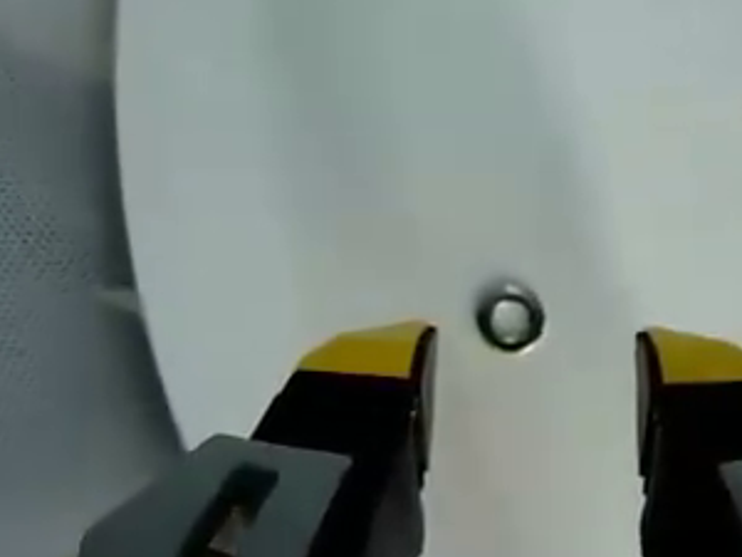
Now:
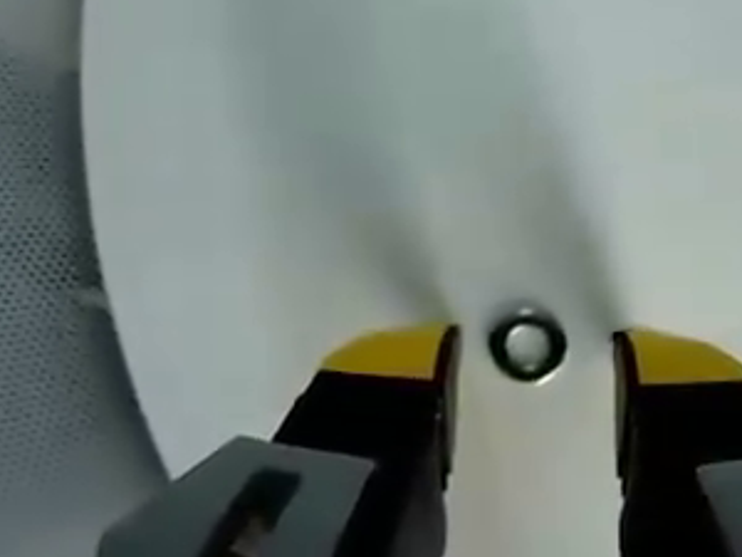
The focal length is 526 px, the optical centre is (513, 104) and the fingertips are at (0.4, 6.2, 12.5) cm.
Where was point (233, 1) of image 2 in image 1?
[258, 11]
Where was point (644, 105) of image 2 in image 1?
[625, 110]
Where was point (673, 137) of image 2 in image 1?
[652, 140]
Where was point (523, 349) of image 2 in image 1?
[506, 322]
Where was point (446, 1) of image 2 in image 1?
[450, 12]
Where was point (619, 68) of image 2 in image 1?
[604, 76]
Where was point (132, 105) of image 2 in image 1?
[162, 110]
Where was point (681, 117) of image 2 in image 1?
[658, 122]
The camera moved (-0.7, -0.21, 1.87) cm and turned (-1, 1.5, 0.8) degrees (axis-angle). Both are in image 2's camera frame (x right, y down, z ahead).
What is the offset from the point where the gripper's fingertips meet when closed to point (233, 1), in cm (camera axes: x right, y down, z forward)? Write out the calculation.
Match in image 1: (258, 11)
Lens distortion: too large to triangulate
Depth ≈ 14.9 cm
Right of the camera ≈ -8.9 cm
Down from the camera ≈ -3.3 cm
Offset = (right, down, depth) - fingertips = (-8.9, -3.3, 14.9) - (0.4, 6.2, 12.5) = (-9.3, -9.5, 2.4) cm
Between the fingers? no
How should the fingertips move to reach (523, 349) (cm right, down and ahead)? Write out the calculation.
Match in image 1: (506, 322)
Lens distortion: too large to triangulate
Depth ≈ 12.1 cm
Right of the camera ≈ 0.2 cm
Down from the camera ≈ 6.1 cm
Offset = (right, down, depth) - fingertips = (0.2, 6.1, 12.1) - (0.4, 6.2, 12.5) = (-0.2, -0.1, -0.4) cm
Between the fingers? yes
